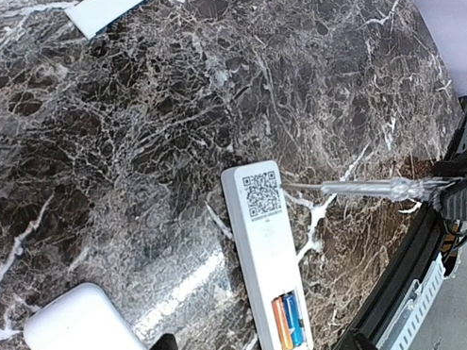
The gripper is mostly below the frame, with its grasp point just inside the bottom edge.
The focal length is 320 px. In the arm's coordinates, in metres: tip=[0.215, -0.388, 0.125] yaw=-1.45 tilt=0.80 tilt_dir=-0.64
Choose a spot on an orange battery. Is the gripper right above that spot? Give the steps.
Orange battery: at (277, 303)
Going straight down, the gripper lands at: (155, 286)
Offset right in the image ≈ 0.077 m
Offset up in the image ≈ -0.017 m
Image right, in the arm's axes = (cos(yaw), sin(yaw)) = (cos(-1.45), sin(-1.45)) = (0.121, -0.993)
Image up, in the arm's axes = (-sin(yaw), cos(yaw)) = (0.993, 0.121)
Move = offset right × image right + offset up × image up = 0.077 × (0.121, -0.993) + (-0.017) × (0.993, 0.121) = (-0.008, -0.079) m
New position = tip + move = (0.215, -0.388) + (-0.008, -0.079) = (0.207, -0.467) m
Distance to move = √((-0.008)² + (-0.079)²) = 0.079 m
Lined up (within 0.02 m)? 0.079 ≥ 0.02, so no
